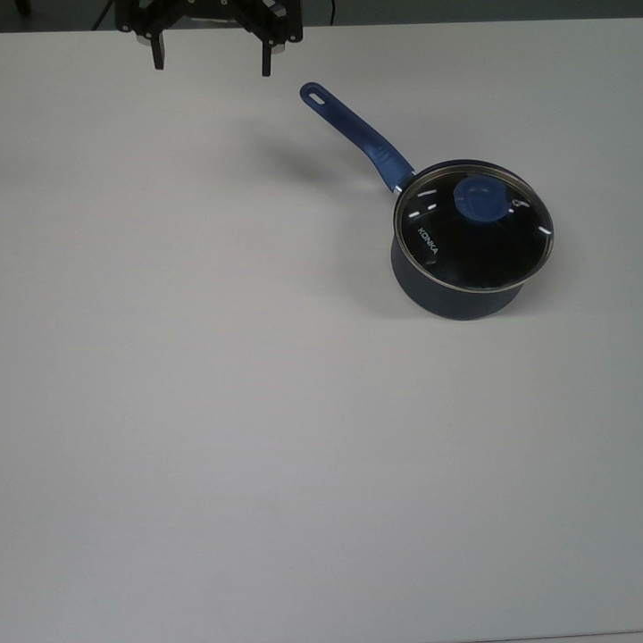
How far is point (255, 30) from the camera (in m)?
0.650
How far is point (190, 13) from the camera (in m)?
0.635
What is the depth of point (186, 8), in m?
0.620
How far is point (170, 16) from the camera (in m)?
0.630
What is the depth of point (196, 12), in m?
0.634
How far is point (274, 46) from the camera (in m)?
0.673
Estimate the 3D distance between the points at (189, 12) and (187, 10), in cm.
1.4
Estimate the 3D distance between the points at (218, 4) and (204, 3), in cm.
1.6
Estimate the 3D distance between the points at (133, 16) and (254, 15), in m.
0.098
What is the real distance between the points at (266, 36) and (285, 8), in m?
0.034
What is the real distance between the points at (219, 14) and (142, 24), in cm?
6.6
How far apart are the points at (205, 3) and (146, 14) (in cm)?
5.9
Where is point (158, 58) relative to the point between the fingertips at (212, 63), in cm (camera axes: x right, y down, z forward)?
-4.3, 0.2, -2.0
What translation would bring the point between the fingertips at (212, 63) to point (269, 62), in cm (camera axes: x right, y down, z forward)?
5.1, 0.2, -1.2
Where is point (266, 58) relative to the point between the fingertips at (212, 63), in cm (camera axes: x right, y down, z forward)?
4.9, 0.3, -2.2
